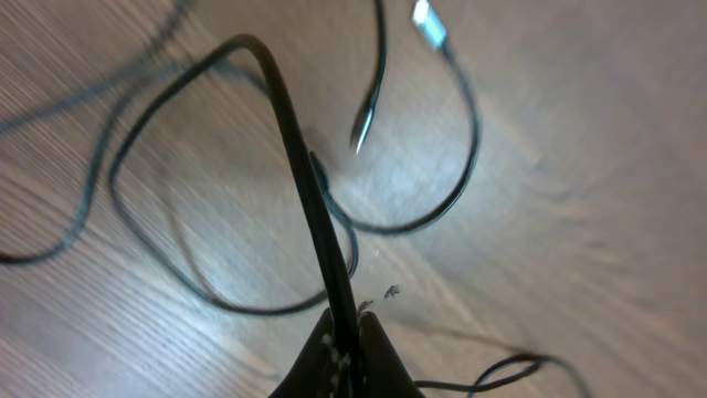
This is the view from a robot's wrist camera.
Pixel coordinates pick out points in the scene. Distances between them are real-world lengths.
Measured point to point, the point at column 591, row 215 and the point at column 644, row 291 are 9.6 cm apart.
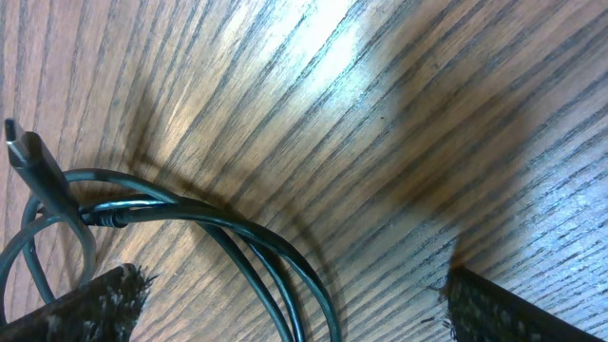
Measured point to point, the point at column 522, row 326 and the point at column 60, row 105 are 16.0 cm apart.
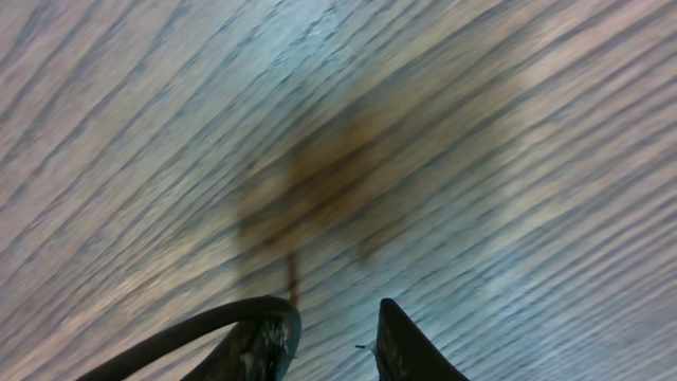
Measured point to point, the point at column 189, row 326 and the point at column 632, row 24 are 16.9 cm apart.
